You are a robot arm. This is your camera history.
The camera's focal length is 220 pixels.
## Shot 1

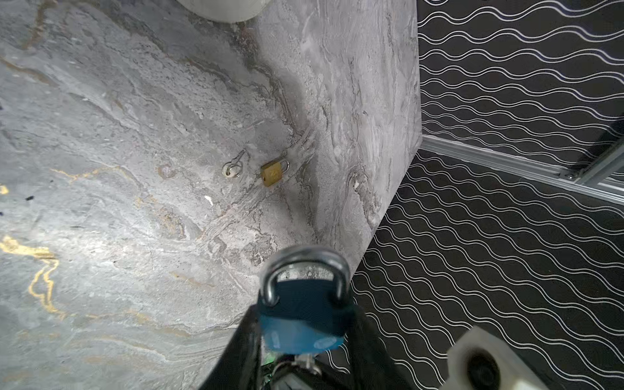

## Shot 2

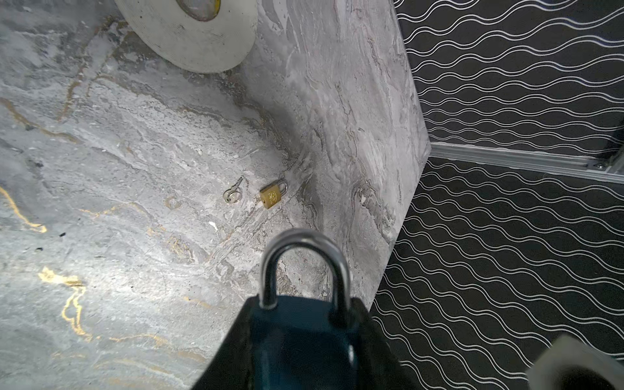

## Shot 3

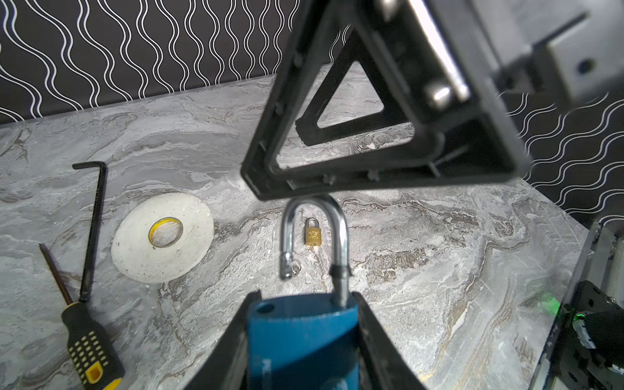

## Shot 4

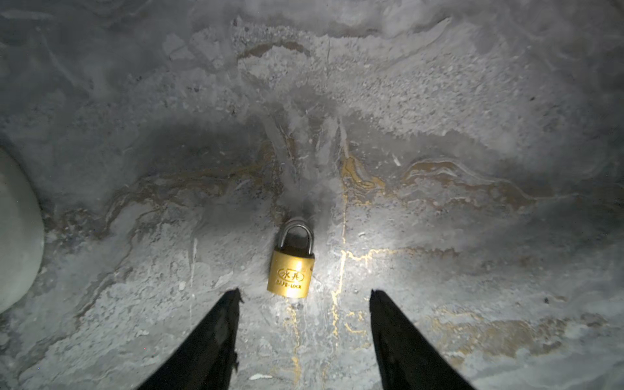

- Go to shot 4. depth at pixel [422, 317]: 14.4 cm
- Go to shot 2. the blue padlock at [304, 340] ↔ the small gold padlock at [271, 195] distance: 22.5 cm
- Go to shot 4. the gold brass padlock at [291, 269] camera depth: 12.4 cm
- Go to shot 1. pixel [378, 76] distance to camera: 39.2 cm
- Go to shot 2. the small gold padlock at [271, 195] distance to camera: 28.9 cm
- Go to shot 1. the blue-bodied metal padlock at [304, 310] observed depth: 8.2 cm
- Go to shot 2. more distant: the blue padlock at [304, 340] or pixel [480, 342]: pixel [480, 342]
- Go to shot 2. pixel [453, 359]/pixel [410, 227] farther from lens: pixel [410, 227]
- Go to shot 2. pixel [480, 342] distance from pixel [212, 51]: 76.0 cm
